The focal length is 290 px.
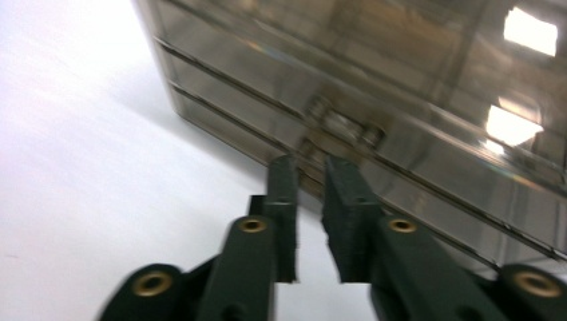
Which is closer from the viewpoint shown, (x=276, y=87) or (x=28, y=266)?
(x=276, y=87)

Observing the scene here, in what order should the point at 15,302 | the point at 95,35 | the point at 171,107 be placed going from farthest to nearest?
the point at 95,35 → the point at 171,107 → the point at 15,302

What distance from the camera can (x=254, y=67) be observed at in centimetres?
13.4

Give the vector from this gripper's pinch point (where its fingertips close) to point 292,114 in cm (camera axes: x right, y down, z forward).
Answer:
(-0.4, -3.2, 3.3)

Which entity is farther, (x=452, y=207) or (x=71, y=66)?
(x=71, y=66)

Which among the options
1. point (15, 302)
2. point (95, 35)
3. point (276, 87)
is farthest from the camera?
point (95, 35)

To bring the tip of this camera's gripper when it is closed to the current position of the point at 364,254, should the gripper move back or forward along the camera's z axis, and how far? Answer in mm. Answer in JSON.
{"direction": "back", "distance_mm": 34}

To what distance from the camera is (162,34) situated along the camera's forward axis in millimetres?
149

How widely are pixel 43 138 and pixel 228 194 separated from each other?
0.138 m

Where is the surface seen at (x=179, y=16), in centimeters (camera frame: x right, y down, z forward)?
(-4.7, -6.6, 13.2)

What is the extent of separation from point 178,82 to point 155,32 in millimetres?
34

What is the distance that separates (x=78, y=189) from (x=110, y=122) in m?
0.053

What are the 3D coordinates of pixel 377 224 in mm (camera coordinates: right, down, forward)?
(24, 16, 72)

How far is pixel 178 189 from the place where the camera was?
0.638ft

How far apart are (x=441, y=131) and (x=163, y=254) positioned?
0.162 m

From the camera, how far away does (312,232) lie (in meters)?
0.189

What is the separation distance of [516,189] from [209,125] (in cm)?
17.5

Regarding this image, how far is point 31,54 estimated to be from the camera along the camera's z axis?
23.6 centimetres

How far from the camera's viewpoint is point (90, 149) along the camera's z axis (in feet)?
0.663

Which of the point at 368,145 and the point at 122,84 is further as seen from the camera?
the point at 122,84

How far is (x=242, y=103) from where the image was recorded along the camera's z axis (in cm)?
16.2

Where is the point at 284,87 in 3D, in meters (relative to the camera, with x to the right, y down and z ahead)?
(0.001, -0.034, 0.134)

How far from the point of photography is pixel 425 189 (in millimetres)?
136

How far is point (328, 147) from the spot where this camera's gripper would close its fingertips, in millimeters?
43

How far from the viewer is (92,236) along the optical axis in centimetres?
17.7

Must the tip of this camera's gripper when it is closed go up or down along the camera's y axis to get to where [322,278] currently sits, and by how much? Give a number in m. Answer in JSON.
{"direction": "down", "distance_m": 0.063}

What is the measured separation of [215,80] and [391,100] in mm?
94
